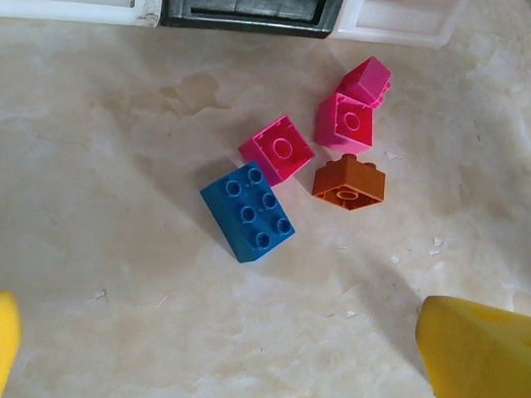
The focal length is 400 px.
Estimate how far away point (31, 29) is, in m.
0.219
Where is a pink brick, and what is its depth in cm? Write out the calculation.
Position in the image: (365, 84)
Edge pixels: (351, 71), (386, 90)
Apparent size = sqrt((386 - 351)**2 + (90 - 71)**2) = 40 px
Actual size ~ 2.8 cm
Depth = focal length * actual size / apparent size = 400 * 2.8 / 40 = 28.0 cm
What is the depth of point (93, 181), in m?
0.209
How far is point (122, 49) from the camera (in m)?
0.238
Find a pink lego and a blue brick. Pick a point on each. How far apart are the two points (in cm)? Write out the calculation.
Pink lego: at (279, 150), depth ~ 23.8 cm
Blue brick: at (247, 212), depth ~ 21.7 cm
Difference across the image ~ 4.0 cm
Depth difference = 23.8 - 21.7 = 2.1 cm
Distance = sqrt(difference across the image**2 + depth difference**2) = sqrt(4.0**2 + 2.1**2) = 4.5 cm
